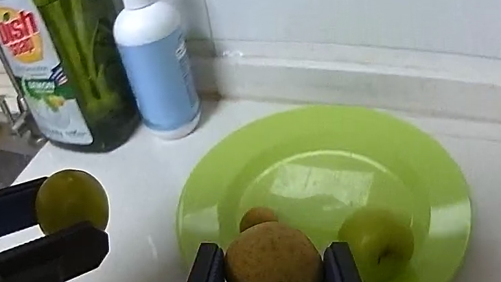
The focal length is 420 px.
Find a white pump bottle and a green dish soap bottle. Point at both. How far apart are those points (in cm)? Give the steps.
White pump bottle: at (157, 52), depth ≈ 34.9 cm
Green dish soap bottle: at (60, 39), depth ≈ 32.6 cm
Difference in the image plane ≈ 8.5 cm
Depth difference = 34.9 − 32.6 = 2.3 cm
Total distance = √(difference in the image plane² + depth difference²) = √(8.5² + 2.3²) = 8.8 cm
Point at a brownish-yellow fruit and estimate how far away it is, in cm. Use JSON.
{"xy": [274, 267], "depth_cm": 11.1}
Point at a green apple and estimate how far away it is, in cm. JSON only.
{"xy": [376, 243], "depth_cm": 24.5}
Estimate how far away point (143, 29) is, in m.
0.337
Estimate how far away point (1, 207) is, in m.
0.137
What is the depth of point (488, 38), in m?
0.347
